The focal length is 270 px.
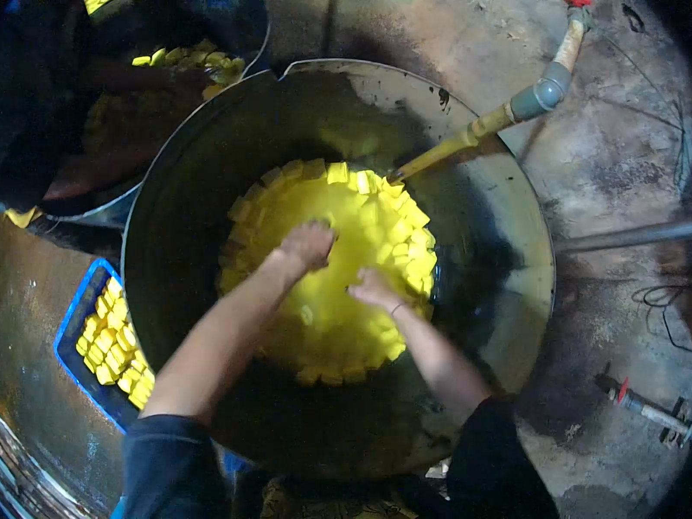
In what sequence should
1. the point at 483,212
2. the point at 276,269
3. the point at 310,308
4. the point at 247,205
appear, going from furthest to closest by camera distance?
the point at 310,308
the point at 247,205
the point at 483,212
the point at 276,269

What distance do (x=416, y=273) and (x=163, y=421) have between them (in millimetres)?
621

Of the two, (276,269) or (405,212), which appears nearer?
(276,269)

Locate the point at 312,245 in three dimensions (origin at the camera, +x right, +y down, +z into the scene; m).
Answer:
(-0.048, -0.020, 0.386)

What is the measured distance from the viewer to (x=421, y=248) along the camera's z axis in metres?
0.671

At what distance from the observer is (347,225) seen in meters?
0.685

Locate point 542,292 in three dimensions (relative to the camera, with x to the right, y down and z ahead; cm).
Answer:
(35.3, 5.7, 38.1)

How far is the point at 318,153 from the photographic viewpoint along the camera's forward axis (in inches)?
23.76

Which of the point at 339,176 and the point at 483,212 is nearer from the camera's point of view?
the point at 483,212

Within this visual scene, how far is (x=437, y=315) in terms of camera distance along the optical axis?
26.40 inches

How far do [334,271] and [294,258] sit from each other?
12.80 inches

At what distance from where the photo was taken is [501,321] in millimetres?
461

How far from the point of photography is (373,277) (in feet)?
1.701

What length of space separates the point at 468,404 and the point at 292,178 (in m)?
0.576

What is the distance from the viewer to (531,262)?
1.341ft

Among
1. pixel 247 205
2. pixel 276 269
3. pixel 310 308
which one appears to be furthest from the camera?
pixel 310 308

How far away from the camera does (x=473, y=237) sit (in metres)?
0.553

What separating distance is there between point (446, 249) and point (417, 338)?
1.131 feet

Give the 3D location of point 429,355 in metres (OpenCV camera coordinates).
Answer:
(0.125, 0.141, 0.365)

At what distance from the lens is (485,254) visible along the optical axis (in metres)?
0.524

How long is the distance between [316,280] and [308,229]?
0.246m

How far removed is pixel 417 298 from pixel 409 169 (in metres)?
0.330

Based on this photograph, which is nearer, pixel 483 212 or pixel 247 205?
pixel 483 212
